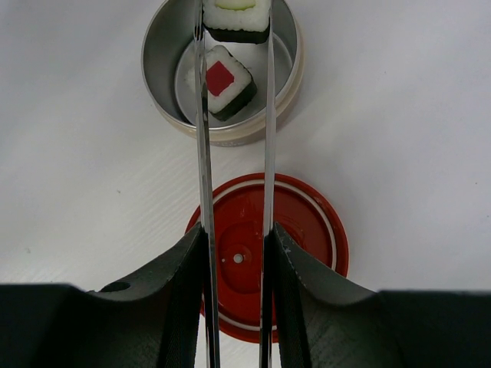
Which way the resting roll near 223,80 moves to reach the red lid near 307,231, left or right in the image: right.
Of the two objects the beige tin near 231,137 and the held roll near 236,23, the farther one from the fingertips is the held roll.
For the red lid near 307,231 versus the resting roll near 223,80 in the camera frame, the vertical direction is down.
